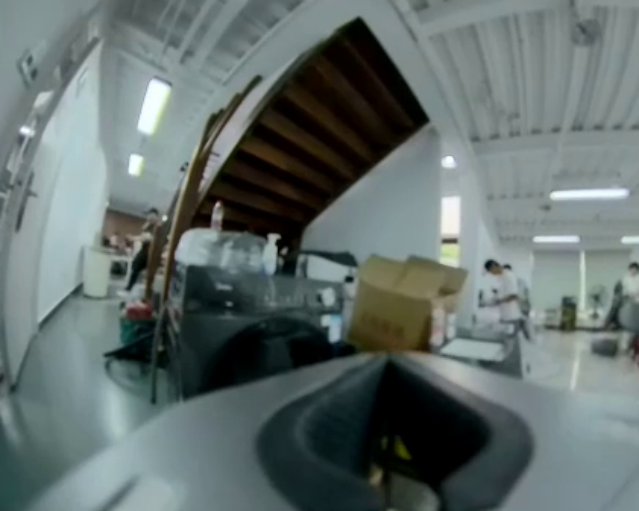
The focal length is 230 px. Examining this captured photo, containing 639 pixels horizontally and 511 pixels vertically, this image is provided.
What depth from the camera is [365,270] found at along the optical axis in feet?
4.869

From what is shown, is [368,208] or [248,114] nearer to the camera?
[248,114]

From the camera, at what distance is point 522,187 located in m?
2.667

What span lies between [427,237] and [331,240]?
1139 millimetres

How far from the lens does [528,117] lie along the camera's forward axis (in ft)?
4.553

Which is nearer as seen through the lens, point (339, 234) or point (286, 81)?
point (286, 81)

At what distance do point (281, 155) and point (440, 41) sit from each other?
5.191ft

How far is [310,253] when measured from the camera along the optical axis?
1990 millimetres

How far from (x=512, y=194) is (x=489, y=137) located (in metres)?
1.898

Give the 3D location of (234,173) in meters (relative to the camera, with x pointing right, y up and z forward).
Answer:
(-0.752, 0.687, 1.932)

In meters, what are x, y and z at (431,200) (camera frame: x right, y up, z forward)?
(1.004, 0.503, 1.857)

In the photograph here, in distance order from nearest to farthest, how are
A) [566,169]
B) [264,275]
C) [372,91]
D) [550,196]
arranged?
1. [264,275]
2. [372,91]
3. [566,169]
4. [550,196]

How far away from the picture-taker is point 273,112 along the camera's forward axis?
1615mm

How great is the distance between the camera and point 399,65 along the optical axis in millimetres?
1216

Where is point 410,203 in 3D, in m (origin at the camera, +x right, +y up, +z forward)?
(0.847, 0.494, 1.999)

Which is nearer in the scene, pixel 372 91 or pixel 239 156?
pixel 372 91

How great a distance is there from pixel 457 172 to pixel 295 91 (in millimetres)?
2133

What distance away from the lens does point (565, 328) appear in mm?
3713

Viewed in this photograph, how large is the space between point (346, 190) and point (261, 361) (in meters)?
2.074

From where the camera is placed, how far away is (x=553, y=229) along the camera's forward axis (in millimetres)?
3386

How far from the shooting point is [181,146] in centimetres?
306.8

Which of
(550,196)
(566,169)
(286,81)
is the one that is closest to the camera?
(286,81)

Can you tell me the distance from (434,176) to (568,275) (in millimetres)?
5790
